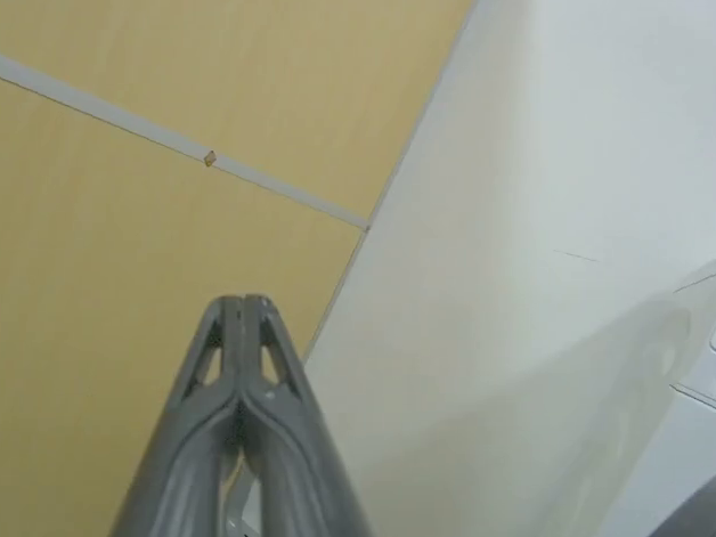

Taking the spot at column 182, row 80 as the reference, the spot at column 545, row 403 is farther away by forty centimetres.
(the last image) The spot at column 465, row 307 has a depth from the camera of one hundred four centimetres.
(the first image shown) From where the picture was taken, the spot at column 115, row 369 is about sixty-eight centimetres away.
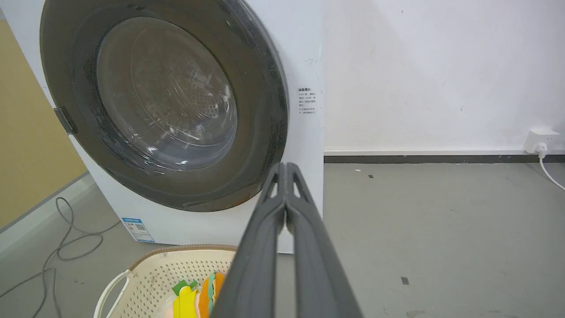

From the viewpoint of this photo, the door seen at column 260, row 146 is forty centimetres away.
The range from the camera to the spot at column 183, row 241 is sixty-six centimetres.
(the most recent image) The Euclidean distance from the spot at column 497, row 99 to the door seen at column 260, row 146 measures ninety-seven centimetres.
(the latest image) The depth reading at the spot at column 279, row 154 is thirty-nine centimetres.
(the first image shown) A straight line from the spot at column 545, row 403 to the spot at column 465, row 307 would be twenty centimetres long.
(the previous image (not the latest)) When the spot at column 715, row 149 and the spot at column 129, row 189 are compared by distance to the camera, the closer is the spot at column 129, row 189.
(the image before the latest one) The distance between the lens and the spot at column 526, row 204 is one hundred one centimetres.
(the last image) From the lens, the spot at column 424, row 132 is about ninety centimetres away.
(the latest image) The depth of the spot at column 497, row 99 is seventy-nine centimetres.
